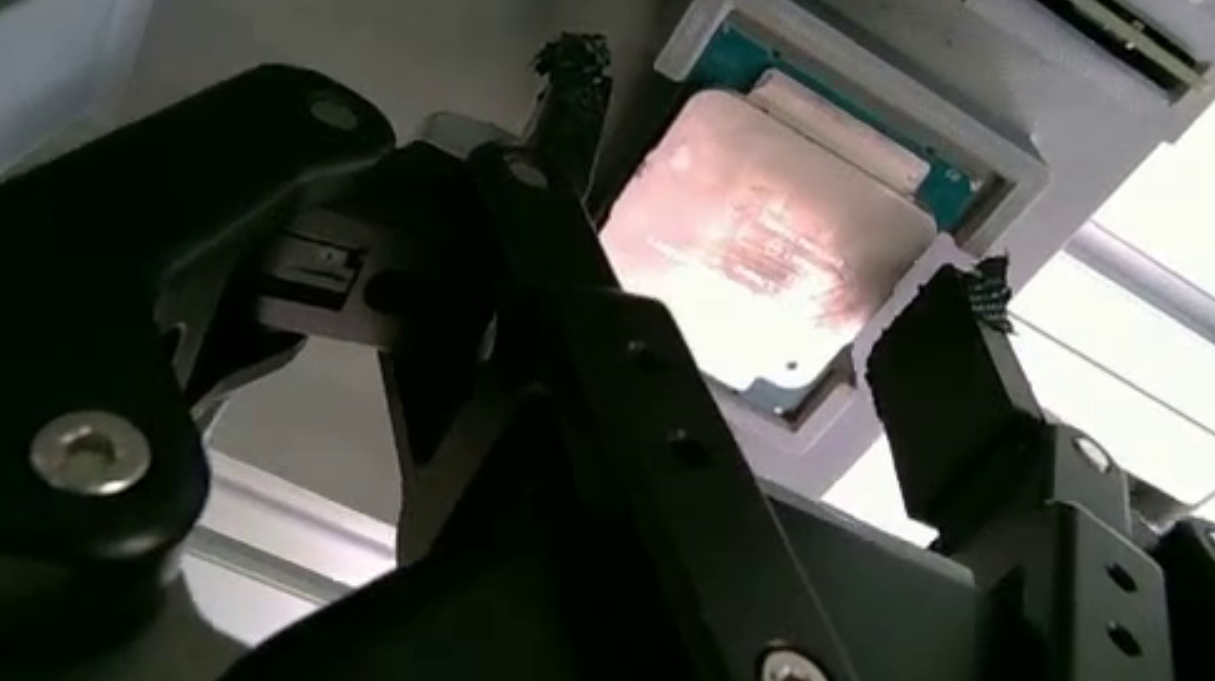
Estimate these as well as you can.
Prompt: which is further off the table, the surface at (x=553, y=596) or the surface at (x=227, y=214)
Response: The surface at (x=553, y=596).

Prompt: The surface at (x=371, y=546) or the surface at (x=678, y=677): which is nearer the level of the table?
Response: The surface at (x=371, y=546).

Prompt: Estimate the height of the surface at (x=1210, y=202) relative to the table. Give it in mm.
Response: 0 millimetres.

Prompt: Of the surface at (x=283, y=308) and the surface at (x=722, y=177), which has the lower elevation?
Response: The surface at (x=722, y=177).

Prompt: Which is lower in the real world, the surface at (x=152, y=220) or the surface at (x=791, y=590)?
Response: The surface at (x=152, y=220).

